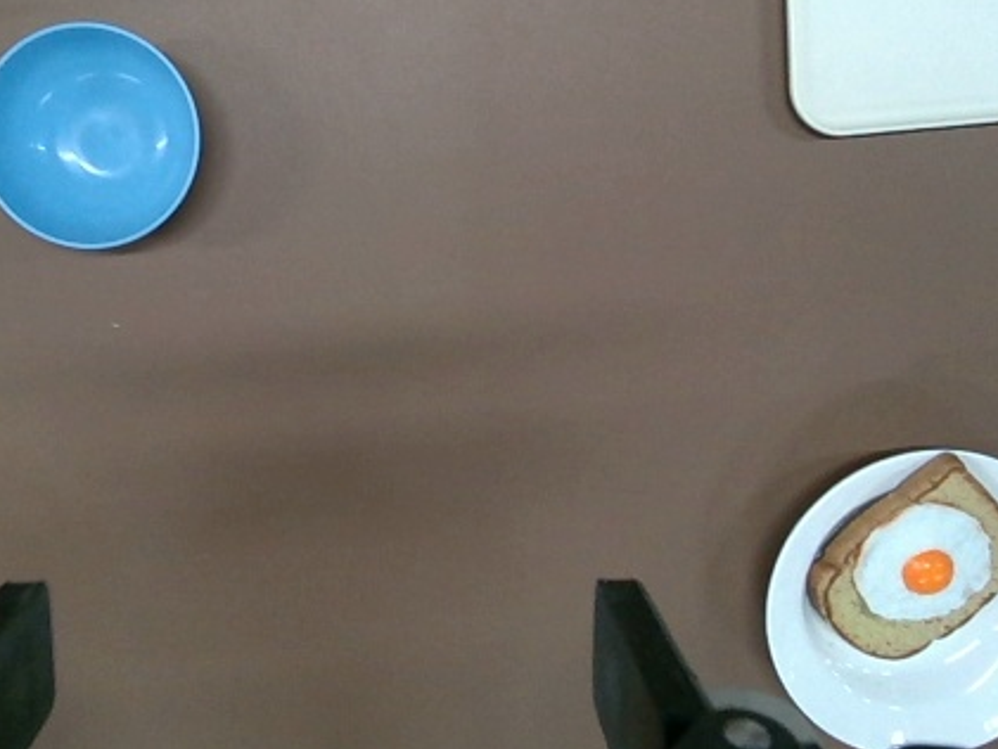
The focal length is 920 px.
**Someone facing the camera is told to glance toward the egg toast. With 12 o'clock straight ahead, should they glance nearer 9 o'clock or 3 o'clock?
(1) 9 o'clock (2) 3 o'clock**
(1)

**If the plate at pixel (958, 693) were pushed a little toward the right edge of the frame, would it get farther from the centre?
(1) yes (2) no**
(1)

